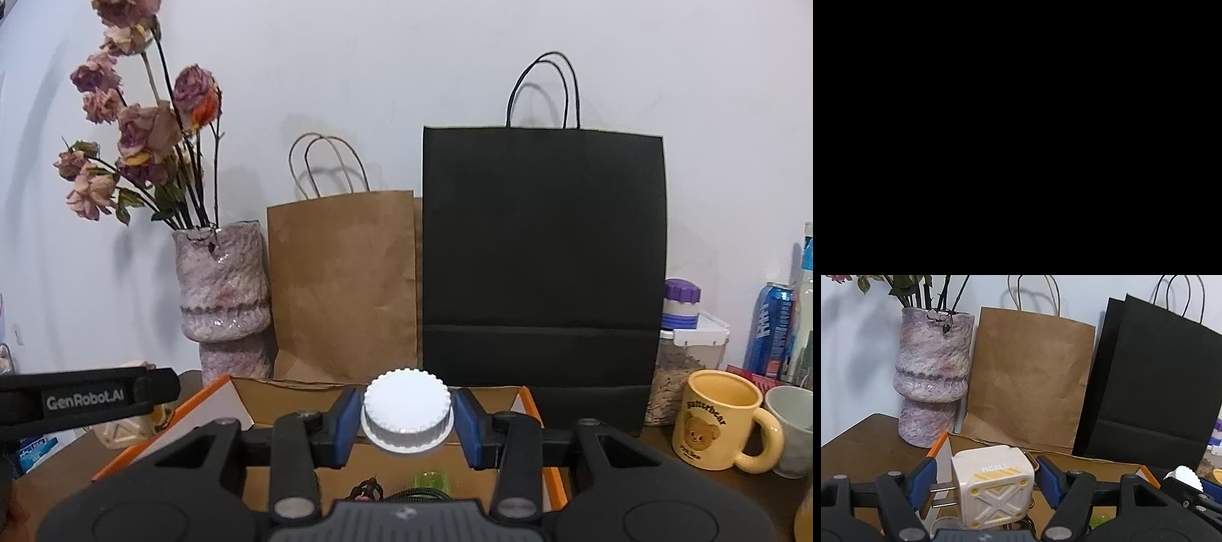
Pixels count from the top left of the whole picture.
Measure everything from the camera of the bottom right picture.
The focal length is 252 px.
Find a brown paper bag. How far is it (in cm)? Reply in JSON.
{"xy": [1030, 384], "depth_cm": 41.6}
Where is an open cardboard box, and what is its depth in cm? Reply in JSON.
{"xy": [1085, 463], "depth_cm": 35.7}
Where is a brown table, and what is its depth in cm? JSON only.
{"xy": [853, 444], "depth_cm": 39.9}
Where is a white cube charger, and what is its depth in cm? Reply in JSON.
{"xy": [993, 493], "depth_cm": 12.4}
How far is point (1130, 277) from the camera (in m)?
0.39
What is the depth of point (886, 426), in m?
0.49
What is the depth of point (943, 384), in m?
0.40
